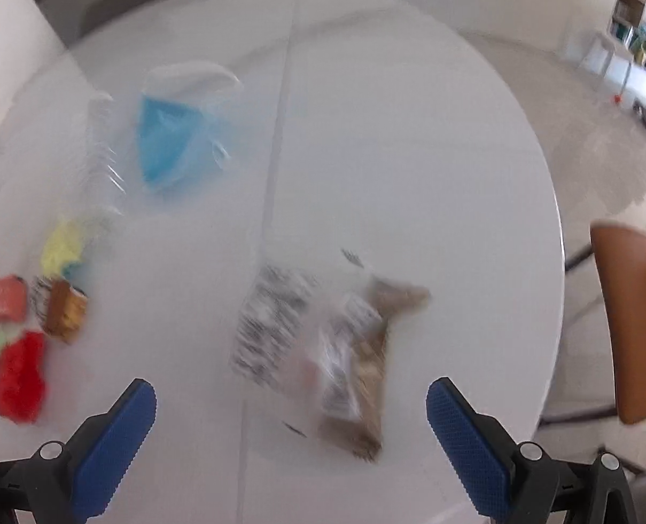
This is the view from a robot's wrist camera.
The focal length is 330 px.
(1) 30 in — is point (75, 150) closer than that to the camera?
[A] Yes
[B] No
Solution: A
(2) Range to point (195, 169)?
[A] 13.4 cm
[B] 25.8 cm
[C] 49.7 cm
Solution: B
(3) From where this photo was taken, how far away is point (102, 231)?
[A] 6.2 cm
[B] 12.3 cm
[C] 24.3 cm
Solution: C
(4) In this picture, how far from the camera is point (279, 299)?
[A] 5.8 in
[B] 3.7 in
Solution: A
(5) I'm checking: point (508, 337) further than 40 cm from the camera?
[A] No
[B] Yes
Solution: A
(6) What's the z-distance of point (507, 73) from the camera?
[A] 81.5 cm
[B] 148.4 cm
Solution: B
